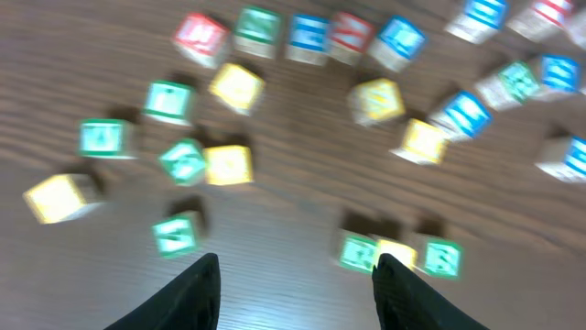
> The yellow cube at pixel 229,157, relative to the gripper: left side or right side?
left
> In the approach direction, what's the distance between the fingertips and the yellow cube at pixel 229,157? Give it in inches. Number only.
6.1
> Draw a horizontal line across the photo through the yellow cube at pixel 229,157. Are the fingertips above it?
no
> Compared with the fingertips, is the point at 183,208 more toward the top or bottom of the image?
top
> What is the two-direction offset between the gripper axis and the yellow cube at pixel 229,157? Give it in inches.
left: 2.1; down: 1.2
